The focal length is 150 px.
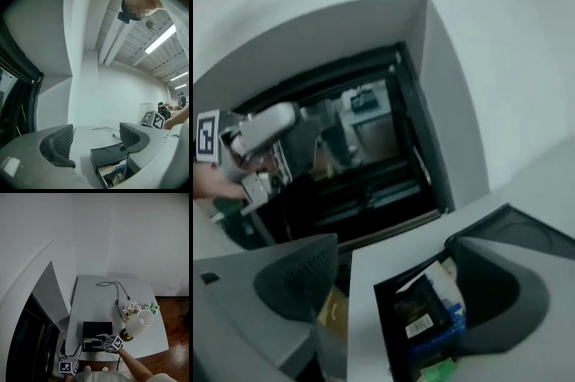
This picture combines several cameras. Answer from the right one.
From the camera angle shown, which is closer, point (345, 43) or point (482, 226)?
point (482, 226)

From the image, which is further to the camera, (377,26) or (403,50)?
(403,50)

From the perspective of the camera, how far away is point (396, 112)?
78.0cm

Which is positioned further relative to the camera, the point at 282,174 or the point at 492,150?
the point at 492,150

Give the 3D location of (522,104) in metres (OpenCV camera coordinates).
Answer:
(0.421, -0.243, 0.308)

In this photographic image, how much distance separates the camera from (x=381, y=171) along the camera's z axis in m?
1.296

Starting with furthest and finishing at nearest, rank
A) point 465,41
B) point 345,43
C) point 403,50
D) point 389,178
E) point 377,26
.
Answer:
point 389,178 > point 403,50 > point 345,43 > point 377,26 > point 465,41

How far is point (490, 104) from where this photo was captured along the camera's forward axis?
30.3 cm

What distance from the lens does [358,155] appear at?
1415mm

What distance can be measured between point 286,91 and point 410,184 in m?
0.948

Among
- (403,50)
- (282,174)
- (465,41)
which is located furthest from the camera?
(403,50)

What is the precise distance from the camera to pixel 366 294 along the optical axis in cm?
25.9

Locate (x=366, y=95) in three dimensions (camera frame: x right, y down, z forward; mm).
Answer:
(-169, -861, 1219)

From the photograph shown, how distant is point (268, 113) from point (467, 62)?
0.429 m

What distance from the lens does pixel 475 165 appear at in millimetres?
411

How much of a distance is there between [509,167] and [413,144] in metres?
0.490

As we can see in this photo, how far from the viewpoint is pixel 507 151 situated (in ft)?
1.152

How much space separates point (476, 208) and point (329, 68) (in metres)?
0.692

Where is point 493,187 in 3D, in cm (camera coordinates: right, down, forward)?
(31.2, -0.2, 38.0)

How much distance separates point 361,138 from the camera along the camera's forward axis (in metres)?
1.364

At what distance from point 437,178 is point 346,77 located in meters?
0.575

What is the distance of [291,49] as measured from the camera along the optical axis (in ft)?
1.001

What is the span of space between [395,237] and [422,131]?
42.7 cm
